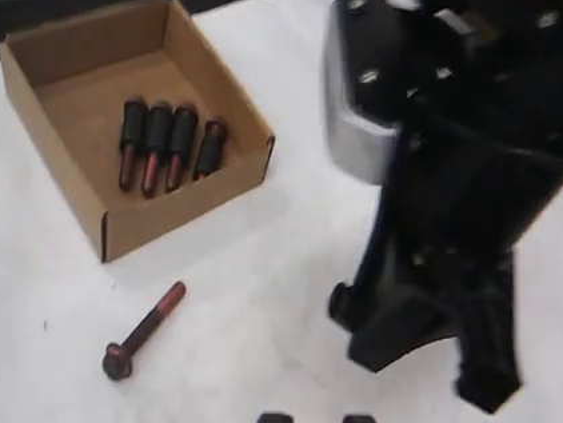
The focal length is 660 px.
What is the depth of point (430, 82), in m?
0.255
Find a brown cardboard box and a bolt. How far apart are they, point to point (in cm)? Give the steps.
Brown cardboard box: pixel (72, 70), depth ≈ 48.2 cm
Bolt: pixel (119, 355), depth ≈ 35.7 cm
Difference in the image plane ≈ 20.4 cm
Depth difference = 48.2 - 35.7 = 12.5 cm
Total distance = sqrt(difference in the image plane^2 + depth difference^2) = sqrt(20.4^2 + 12.5^2) = 23.9 cm
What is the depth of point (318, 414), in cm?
38.0
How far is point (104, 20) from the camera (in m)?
0.475
